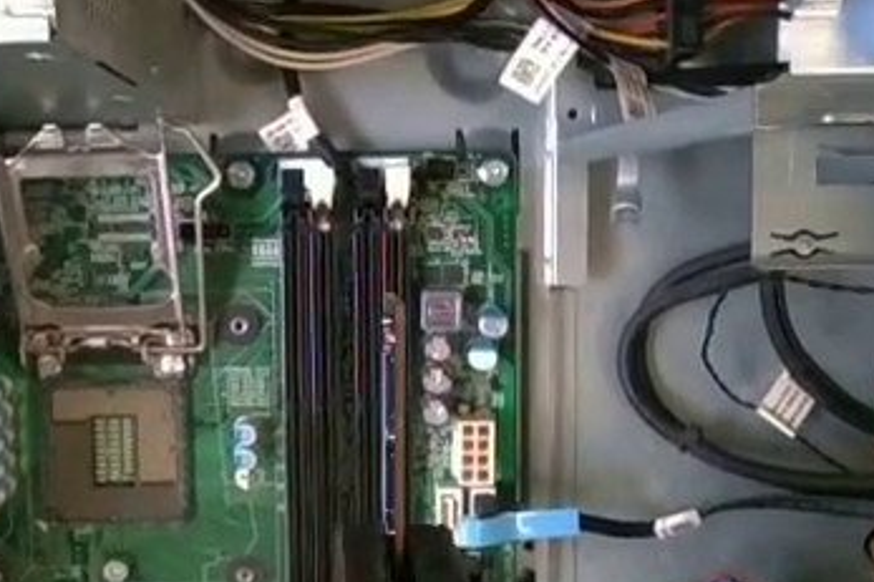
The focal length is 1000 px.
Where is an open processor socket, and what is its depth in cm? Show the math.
Pixel: (114, 437)
Edge pixels: (43, 454), (187, 450)
Size in pixels = sqrt((187 - 43)^2 + (454 - 450)^2) = 144 px
Actual size: about 4.2 cm
Distance from the camera = focal length * actual size / size in pixels = 1000 * 4.2 / 144 = 29.2 cm
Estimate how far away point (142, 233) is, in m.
0.287
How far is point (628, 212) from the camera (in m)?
0.261
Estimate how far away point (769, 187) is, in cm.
24.3
